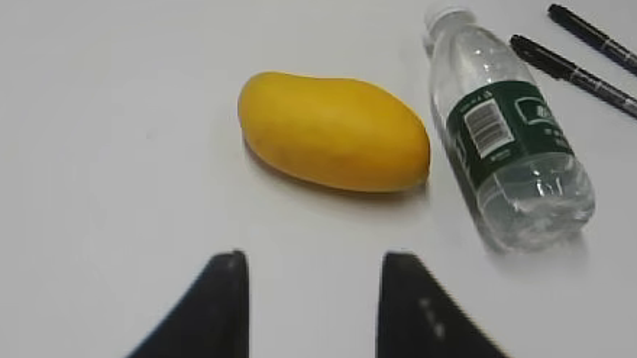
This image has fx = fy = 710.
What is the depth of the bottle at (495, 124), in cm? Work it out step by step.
Real size ~ 6.2 cm
Edge pixels: (447, 150), (543, 100)
Apparent size = sqrt((543 - 447)**2 + (150 - 100)**2) = 108 px
Depth = focal length * real size / apparent size = 710 * 6.2 / 108 = 40.8 cm
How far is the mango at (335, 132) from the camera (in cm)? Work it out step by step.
Real size ~ 11.0 cm
Edge pixels: (240, 124), (429, 141)
Apparent size = sqrt((429 - 240)**2 + (141 - 124)**2) = 190 px
Depth = focal length * real size / apparent size = 710 * 11.0 / 190 = 41.1 cm
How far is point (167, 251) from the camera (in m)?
0.392
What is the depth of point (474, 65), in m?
0.431
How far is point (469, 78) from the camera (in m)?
0.425
